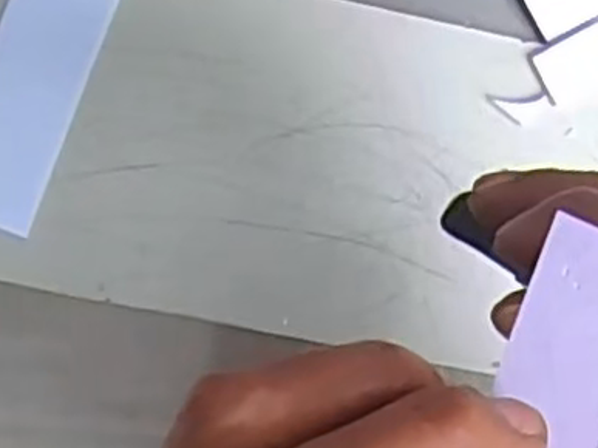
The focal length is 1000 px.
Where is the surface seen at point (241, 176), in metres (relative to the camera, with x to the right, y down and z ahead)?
(-0.023, -0.019, 0.410)

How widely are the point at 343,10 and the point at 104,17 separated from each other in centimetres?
9.5

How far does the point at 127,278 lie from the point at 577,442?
0.842ft

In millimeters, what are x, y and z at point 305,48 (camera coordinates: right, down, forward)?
(3, -70, 407)

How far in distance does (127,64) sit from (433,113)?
0.124 meters

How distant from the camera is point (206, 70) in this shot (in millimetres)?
408

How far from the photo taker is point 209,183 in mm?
410

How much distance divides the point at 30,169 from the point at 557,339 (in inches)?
10.70

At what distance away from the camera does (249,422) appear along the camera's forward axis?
6.46 inches

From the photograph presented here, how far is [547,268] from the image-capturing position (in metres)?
0.195

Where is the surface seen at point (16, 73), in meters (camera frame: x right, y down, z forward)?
(-0.111, -0.059, 0.406)

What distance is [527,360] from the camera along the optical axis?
19.1cm

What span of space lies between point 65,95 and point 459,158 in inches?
6.31

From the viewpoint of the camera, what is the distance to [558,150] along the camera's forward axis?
0.412 m

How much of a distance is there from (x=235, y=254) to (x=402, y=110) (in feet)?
0.295

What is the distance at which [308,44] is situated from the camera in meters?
0.408

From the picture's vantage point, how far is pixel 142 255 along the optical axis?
1.351 ft

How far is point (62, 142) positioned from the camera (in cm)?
41.0
